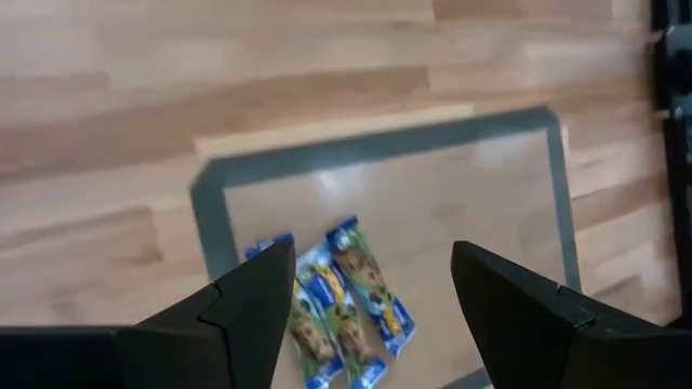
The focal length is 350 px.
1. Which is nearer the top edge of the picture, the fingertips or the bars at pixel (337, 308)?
the fingertips
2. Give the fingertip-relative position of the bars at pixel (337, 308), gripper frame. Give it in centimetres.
left by 2.0 centimetres; down by 14.0 centimetres; forward by 15.8 centimetres
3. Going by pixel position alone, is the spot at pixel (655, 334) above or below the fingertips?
below
